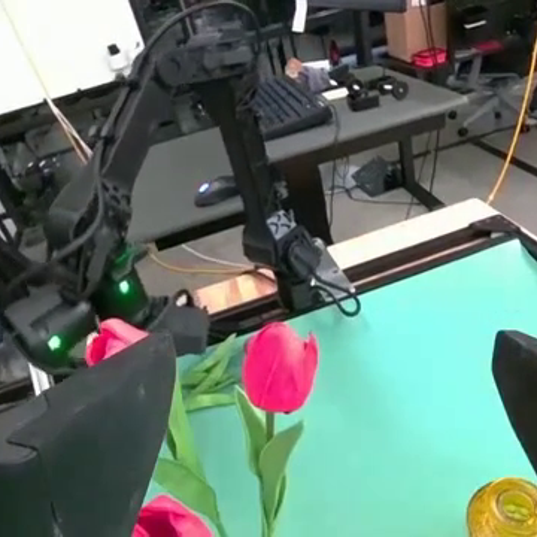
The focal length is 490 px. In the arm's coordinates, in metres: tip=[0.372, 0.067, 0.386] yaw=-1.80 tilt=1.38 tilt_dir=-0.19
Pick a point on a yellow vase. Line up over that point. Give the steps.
Yellow vase: pixel (513, 506)
Going straight down, the gripper lands: below the image
Error right in the image ≈ 0.087 m
Error up in the image ≈ 0.130 m
Image right, in the arm's axes = (cos(yaw), sin(yaw)) = (cos(-1.80), sin(-1.80)) = (-0.227, -0.974)
Image up, in the arm's axes = (-sin(yaw), cos(yaw)) = (0.974, -0.227)
Move = error right × image right + error up × image up = 0.087 × (-0.227, -0.974) + 0.130 × (0.974, -0.227) = (0.107, -0.114) m
Target = tip + move = (0.372, 0.067) + (0.107, -0.114) = (0.479, -0.047) m
Distance to move = √(0.107² + (-0.114)²) = 0.156 m
Lined up to begin with (within 0.02 m)? 0.156 ≥ 0.02, so no
